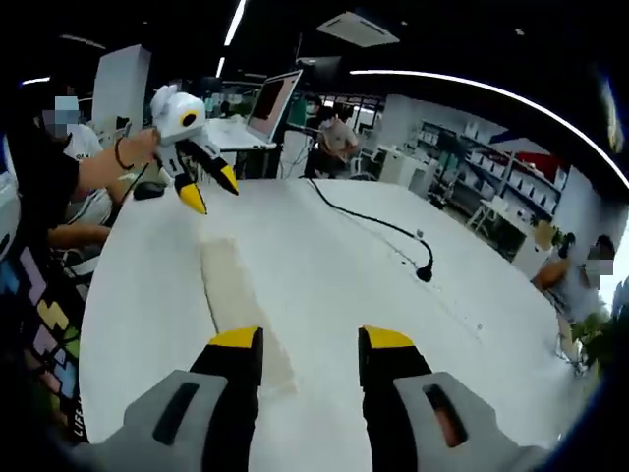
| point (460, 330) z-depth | 26 centimetres |
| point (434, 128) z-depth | 403 centimetres |
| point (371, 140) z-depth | 322 centimetres |
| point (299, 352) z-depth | 21 centimetres |
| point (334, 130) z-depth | 212 centimetres |
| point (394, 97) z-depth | 461 centimetres |
